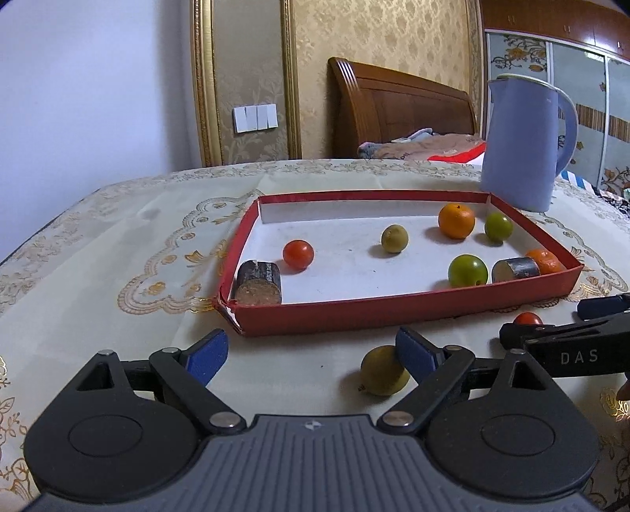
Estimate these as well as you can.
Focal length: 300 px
**Suppose a depth sensor read the tall blue jug as exactly as far away as the tan round fruit near x=384, y=375, and the reading for the tan round fruit near x=384, y=375 was accurate. Was the reading for the tall blue jug too high or too low?**
too low

**Scanning the photo from its right edge to its left, does the centre come before or after the tall blue jug?**
after

**If the photo were rotated 180 degrees, which side would the tall blue jug end up on, left or right?**
left

**In a NumPy image array indexed as img[row, col] with row 0 at the top, is the row index of the red tomato near x=298, y=253 smaller than that of the tan round fruit near x=384, y=375?**
yes

